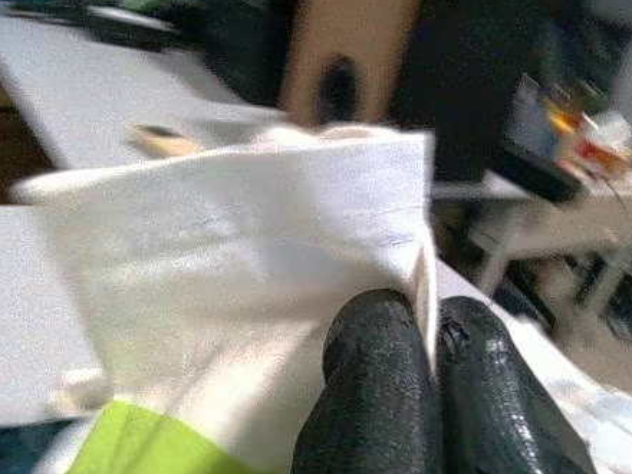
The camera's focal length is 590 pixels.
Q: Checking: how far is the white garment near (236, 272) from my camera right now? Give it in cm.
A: 10.1
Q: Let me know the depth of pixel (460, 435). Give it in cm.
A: 6.2
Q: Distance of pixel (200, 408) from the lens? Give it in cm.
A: 10.5
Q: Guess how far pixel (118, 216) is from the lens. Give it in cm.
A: 9.8
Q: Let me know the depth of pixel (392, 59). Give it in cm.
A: 82.4
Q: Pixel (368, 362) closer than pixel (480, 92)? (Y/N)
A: Y
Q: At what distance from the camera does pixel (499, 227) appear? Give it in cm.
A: 106.9
